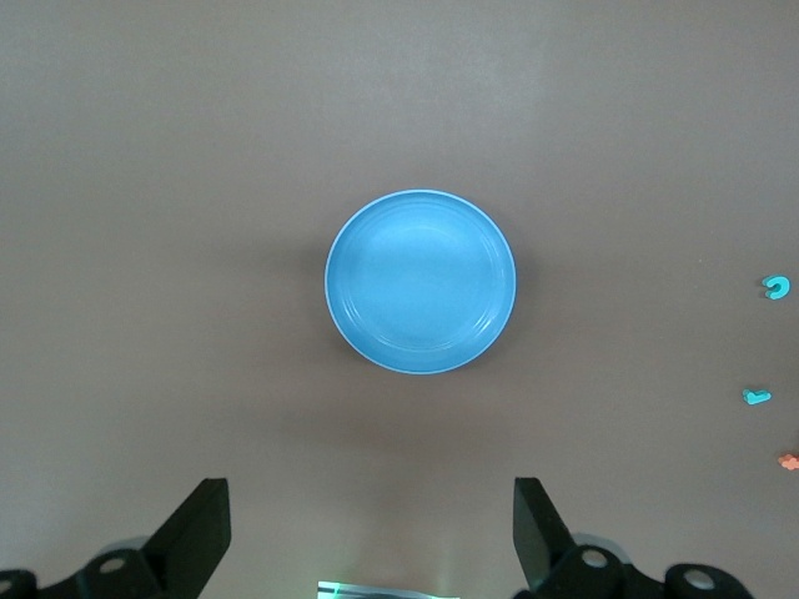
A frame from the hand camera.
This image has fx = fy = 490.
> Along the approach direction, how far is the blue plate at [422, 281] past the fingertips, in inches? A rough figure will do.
~14 in
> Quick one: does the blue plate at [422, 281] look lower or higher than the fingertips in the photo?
higher
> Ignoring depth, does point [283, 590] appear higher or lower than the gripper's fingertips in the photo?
lower
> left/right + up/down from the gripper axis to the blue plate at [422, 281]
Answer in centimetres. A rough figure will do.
right 3 cm; up 6 cm
